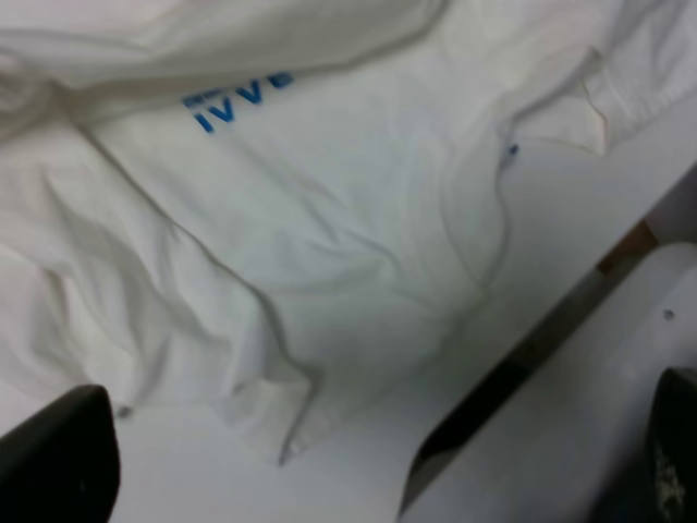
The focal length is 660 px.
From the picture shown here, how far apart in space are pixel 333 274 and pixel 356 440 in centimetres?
8.4

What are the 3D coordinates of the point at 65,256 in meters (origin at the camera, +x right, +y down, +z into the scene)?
(-0.120, -0.004, 0.278)

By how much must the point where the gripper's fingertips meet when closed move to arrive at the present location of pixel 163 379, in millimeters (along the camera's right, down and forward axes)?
(-86, 19, 164)

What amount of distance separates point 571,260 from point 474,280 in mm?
62

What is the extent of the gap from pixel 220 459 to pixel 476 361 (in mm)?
144

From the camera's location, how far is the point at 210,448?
0.30 metres

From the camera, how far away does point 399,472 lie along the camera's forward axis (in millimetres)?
336

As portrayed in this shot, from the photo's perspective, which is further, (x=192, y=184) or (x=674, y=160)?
(x=674, y=160)

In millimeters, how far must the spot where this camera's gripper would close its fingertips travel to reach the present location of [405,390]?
226

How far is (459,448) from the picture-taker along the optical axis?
13.77 inches

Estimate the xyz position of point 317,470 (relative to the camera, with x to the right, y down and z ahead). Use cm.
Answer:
(-1.8, 9.9, 32.0)

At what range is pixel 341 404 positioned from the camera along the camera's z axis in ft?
1.09

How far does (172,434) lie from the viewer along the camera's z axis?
0.30 metres

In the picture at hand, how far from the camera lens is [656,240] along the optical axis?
0.41 meters

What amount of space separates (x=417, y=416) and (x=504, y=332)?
0.223ft

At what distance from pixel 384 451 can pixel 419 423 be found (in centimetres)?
2.5

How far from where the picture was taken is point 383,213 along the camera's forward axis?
339mm

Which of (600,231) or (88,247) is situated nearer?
(88,247)

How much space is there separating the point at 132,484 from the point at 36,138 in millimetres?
154

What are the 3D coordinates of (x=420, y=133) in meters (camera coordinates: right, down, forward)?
(0.035, -0.071, 0.355)

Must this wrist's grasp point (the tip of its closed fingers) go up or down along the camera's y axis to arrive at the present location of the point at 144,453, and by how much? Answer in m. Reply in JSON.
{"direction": "down", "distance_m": 0.052}

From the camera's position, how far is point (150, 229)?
0.29 m

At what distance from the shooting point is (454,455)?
0.35m

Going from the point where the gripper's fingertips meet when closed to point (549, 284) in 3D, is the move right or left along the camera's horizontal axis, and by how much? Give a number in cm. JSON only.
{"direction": "right", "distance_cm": 10.6}
